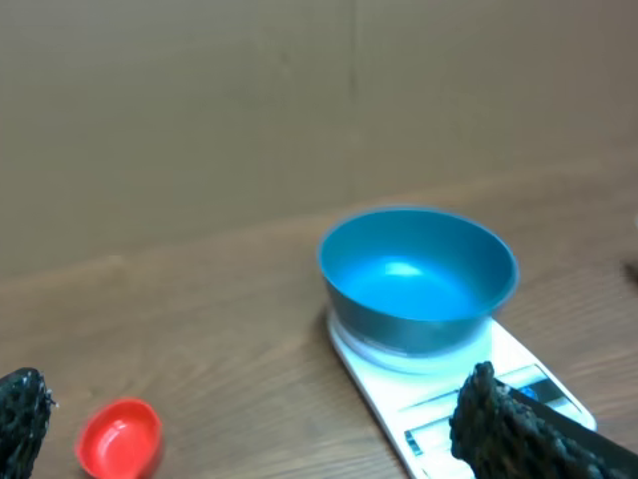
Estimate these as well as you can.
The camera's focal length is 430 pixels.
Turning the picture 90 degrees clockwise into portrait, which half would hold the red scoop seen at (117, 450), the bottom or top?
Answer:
Top
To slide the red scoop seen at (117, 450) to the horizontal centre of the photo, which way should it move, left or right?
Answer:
Right
